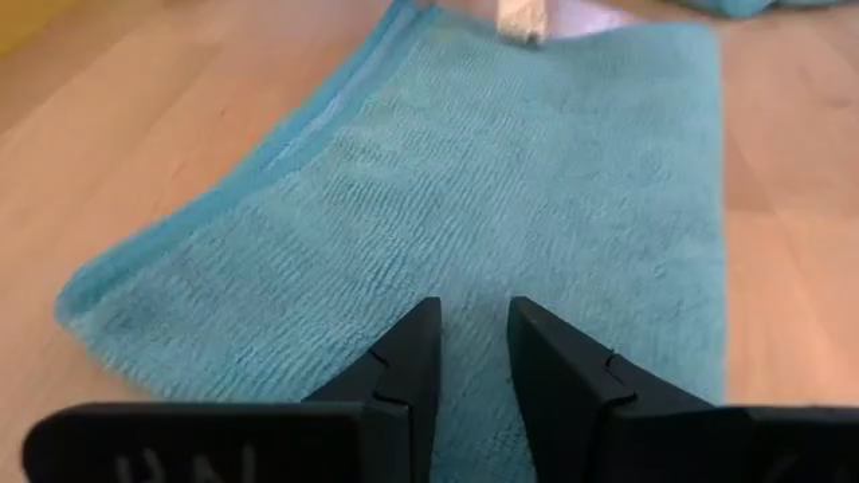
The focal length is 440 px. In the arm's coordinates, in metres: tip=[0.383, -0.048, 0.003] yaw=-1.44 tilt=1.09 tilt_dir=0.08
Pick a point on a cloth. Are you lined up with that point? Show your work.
Cloth: pixel (470, 322)
Where the gripper would land if lowered vertically: (470, 330)
Offset right in the picture ≈ 0.000 m
Offset up in the picture ≈ 0.003 m
Picture right, in the arm's axes = (cos(yaw), sin(yaw)) = (cos(-1.44), sin(-1.44)) = (0.130, -0.991)
Picture up, in the arm's axes = (-sin(yaw), cos(yaw)) = (0.991, 0.130)
Move = offset right * picture right + offset up * picture up = 0.000 * (0.130, -0.991) + 0.003 * (0.991, 0.130) = (0.003, 0.000) m
Target = tip + move = (0.383, -0.048) + (0.003, 0.000) = (0.386, -0.048) m
Length of the move = sqrt(0.003^2 + 0.000^2) = 0.003 m
Lined up (within 0.02 m)? 0.003 < 0.02, so yes
